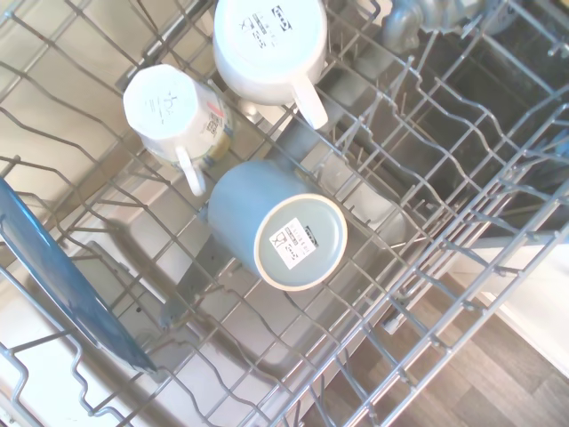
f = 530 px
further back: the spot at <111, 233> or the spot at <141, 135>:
The spot at <111, 233>
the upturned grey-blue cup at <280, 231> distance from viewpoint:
37.7 centimetres
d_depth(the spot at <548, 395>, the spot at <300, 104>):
66.5 centimetres
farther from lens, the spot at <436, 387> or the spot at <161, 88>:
The spot at <436, 387>
